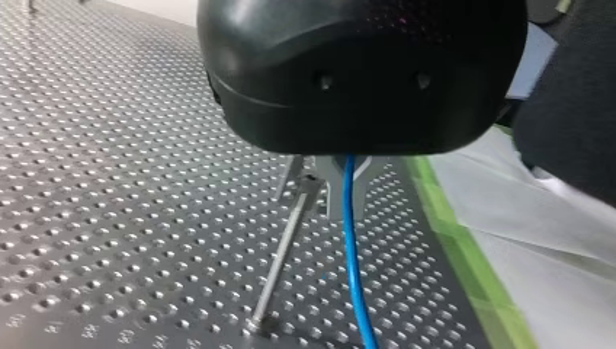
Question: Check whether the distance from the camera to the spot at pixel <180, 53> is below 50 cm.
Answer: no

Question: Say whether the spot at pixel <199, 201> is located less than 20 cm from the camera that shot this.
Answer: no

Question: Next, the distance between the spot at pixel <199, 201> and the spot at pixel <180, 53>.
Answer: Somewhere around 37.3 cm.

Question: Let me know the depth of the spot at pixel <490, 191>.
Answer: Approximately 65.2 cm.

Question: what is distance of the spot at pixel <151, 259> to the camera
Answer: I'd estimate 32.2 cm.

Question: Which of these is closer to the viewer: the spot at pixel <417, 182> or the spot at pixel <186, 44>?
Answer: The spot at pixel <417, 182>.

